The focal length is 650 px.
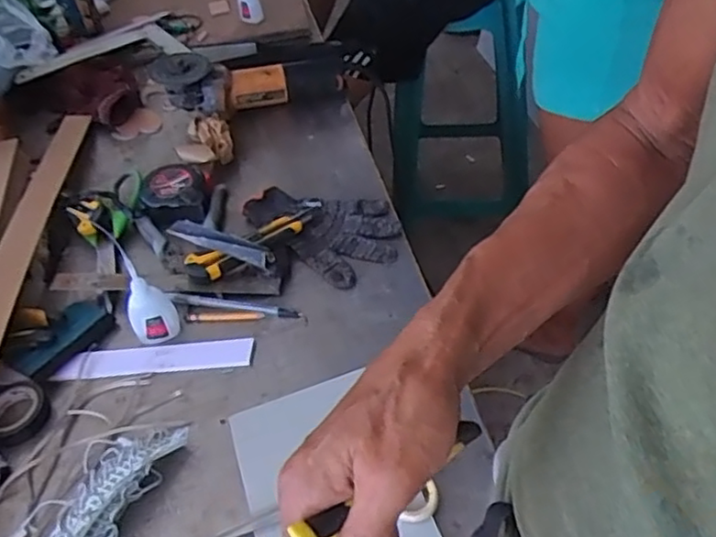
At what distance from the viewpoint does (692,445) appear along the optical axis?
0.889 ft

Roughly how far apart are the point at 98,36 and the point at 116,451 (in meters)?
0.788

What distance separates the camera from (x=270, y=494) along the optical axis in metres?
0.610

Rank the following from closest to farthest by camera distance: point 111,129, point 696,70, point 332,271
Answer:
point 696,70 < point 332,271 < point 111,129

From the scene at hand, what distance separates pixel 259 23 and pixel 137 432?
812mm

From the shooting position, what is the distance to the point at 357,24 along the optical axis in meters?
1.233

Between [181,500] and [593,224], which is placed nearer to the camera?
[593,224]

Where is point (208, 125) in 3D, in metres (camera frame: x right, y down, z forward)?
(-0.206, -0.198, 0.888)

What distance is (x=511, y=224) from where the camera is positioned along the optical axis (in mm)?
369

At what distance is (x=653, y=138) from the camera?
0.382m

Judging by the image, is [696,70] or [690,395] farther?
[696,70]

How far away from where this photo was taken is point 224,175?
0.859 metres

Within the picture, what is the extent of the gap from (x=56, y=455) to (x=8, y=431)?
0.176ft

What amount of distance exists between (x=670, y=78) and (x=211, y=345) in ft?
1.637

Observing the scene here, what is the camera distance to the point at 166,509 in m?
0.573

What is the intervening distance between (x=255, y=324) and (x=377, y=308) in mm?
131

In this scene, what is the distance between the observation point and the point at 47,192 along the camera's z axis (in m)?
0.838

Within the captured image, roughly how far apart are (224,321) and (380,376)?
431 mm

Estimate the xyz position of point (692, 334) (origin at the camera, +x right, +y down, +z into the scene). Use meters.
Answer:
(0.144, 0.028, 0.278)

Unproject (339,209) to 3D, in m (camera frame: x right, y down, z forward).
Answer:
(-0.023, -0.074, 0.803)

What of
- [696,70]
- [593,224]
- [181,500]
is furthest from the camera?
[181,500]

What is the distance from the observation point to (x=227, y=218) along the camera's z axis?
81.6 centimetres

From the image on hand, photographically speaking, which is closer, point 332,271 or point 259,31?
point 332,271
